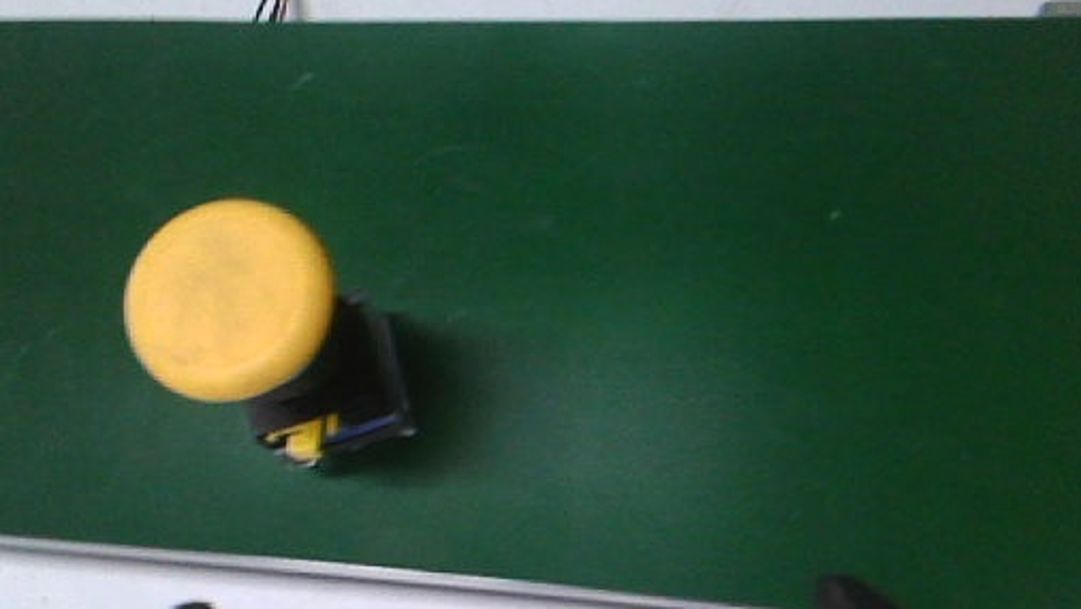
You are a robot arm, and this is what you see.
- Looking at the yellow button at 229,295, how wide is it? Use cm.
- It's about 3.7 centimeters across.
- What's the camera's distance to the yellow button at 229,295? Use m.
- 0.183 meters or so.
